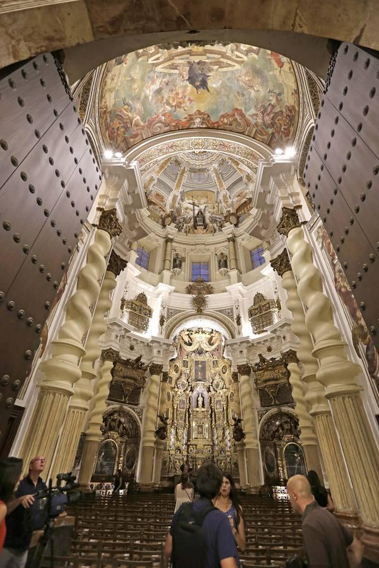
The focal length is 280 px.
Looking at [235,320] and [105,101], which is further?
[235,320]

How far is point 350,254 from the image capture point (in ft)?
10.2

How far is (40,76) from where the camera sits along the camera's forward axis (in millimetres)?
2932

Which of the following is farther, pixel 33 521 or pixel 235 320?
pixel 235 320

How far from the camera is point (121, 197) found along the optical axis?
8117mm

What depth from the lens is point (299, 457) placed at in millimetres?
11953

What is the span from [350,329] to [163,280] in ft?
41.1

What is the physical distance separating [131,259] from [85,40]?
12.9m

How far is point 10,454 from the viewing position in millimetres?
3670

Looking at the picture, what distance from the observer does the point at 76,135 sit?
375 centimetres

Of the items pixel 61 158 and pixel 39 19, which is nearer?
pixel 39 19

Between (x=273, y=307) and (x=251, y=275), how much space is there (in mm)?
2848

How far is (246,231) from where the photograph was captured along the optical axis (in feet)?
56.4

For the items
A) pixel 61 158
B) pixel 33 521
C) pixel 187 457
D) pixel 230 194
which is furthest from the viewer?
pixel 230 194

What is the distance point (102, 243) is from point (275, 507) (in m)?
8.04

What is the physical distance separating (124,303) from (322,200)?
11.6 metres

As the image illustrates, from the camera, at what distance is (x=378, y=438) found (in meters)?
3.90

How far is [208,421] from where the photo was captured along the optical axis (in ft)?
52.6

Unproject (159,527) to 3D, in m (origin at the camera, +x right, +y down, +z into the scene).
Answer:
(-0.46, 3.77, 4.35)

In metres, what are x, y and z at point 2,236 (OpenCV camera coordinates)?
(-1.66, -0.42, 2.51)

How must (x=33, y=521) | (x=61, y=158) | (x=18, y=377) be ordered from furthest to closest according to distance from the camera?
(x=61, y=158) > (x=18, y=377) > (x=33, y=521)

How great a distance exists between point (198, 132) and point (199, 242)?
8.91 m

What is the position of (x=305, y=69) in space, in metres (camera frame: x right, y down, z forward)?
(2.54, -4.71, 6.19)
